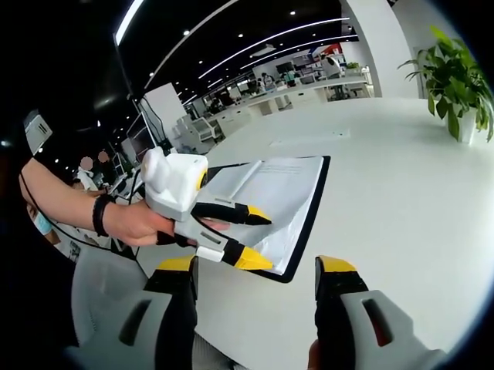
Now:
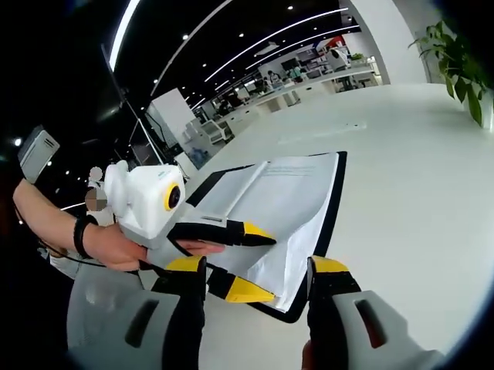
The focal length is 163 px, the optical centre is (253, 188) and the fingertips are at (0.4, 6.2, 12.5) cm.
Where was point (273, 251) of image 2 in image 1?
[269, 230]
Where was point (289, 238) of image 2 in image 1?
[281, 221]
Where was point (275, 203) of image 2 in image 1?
[269, 193]
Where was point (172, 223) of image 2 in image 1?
[195, 202]
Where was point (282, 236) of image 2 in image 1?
[276, 218]
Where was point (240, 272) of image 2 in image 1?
[248, 243]
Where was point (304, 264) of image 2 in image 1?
[294, 240]
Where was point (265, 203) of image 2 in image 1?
[262, 194]
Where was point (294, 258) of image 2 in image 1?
[286, 236]
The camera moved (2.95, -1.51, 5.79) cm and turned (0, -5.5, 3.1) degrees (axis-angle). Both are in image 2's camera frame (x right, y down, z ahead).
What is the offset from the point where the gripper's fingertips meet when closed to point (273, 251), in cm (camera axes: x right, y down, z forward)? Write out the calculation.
Match in image 1: (269, 230)
Lens distortion: too large to triangulate
Estimated depth ≈ 18.8 cm
Right of the camera ≈ 2.4 cm
Down from the camera ≈ 7.8 cm
Offset = (right, down, depth) - fingertips = (2.4, 7.8, 18.8) - (0.4, 6.2, 12.5) = (2.0, 1.6, 6.3) cm
Between the fingers? no
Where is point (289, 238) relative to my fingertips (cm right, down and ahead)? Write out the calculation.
Match in image 1: (281, 221)
Lens distortion: too large to triangulate
Estimated depth ≈ 19.5 cm
Right of the camera ≈ 4.5 cm
Down from the camera ≈ 6.3 cm
Offset = (right, down, depth) - fingertips = (4.5, 6.3, 19.5) - (0.4, 6.2, 12.5) = (4.1, 0.1, 7.0) cm
Between the fingers? no
